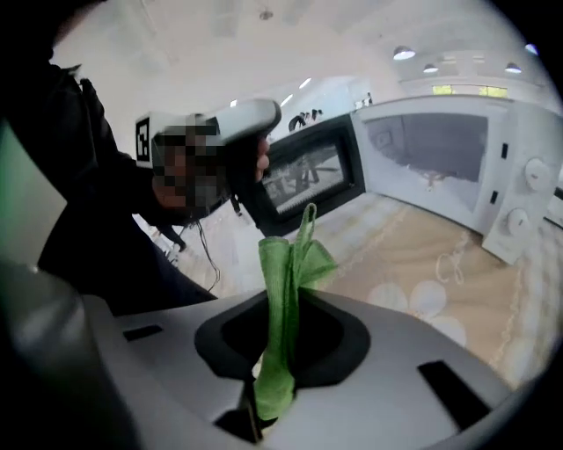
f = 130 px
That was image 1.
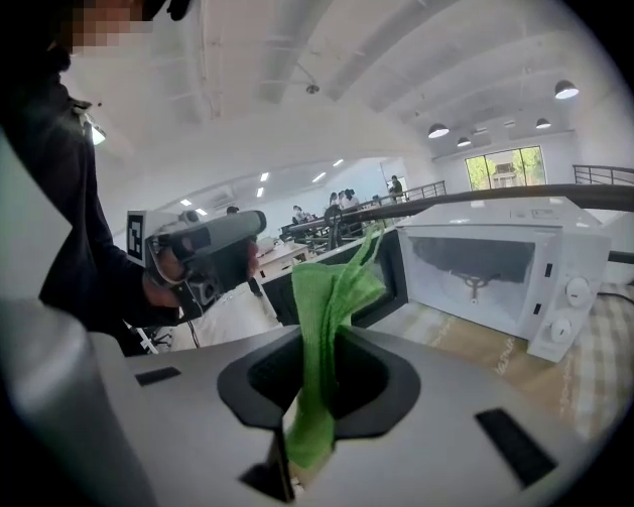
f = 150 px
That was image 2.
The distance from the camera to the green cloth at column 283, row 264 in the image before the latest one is 10 cm.
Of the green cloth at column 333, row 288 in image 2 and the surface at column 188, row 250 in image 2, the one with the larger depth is the surface at column 188, row 250 in image 2.
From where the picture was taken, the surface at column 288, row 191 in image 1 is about 35 cm away.
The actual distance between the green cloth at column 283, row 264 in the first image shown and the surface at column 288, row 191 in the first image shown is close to 28 cm.
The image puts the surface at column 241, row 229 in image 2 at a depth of 14 cm.
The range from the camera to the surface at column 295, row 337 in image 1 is 8 cm.
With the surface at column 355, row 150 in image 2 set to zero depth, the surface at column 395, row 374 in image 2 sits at -309 cm.
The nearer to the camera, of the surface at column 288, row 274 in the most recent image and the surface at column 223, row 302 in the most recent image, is the surface at column 288, row 274 in the most recent image.
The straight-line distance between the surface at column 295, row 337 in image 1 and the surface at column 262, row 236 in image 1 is 40 cm.
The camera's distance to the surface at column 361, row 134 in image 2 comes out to 310 cm.
